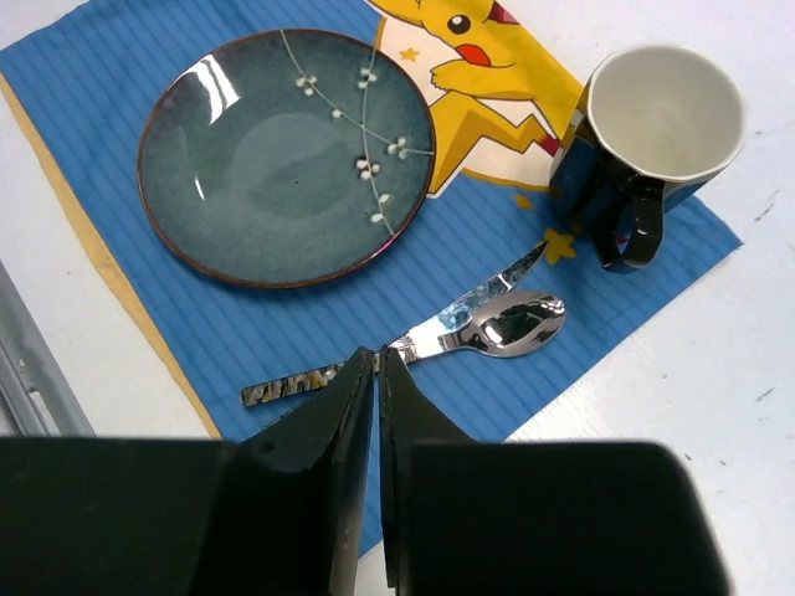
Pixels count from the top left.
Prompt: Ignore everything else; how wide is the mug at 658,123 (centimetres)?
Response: Around 7.7 cm, I'd say.

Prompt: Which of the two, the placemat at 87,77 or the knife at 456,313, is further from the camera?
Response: It's the placemat.

